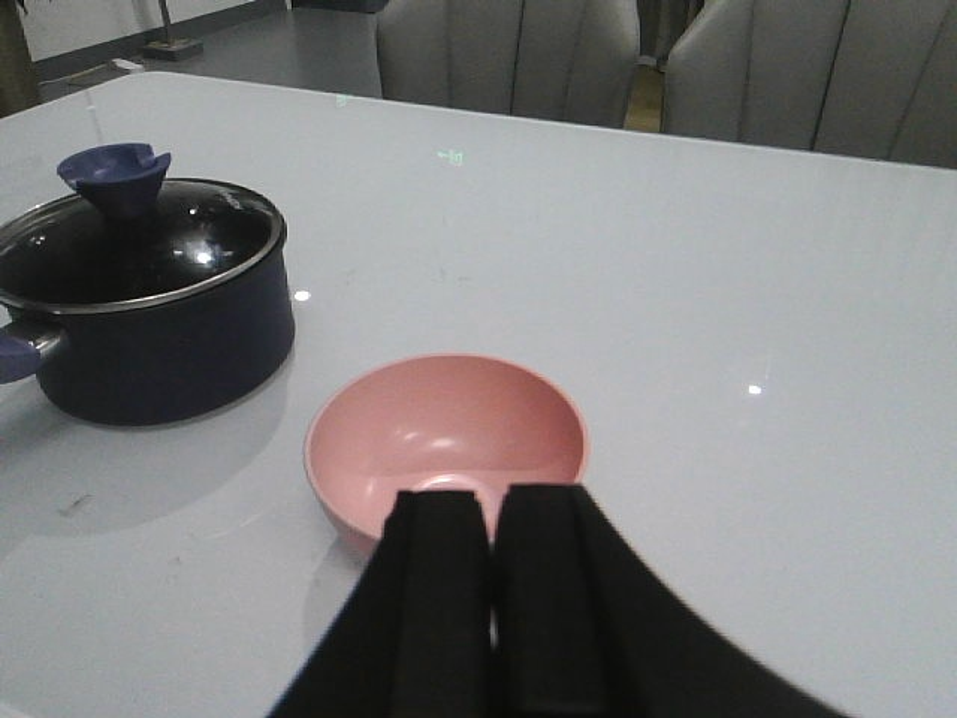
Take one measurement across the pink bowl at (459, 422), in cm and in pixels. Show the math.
Actual size ≈ 13.3 cm
Edge pixels: (307, 468), (584, 426)
Size in the image = √((584 − 307)² + (468 − 426)²) = 280 px
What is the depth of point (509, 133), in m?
0.871
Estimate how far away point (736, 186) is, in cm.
73.6
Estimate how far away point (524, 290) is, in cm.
57.7
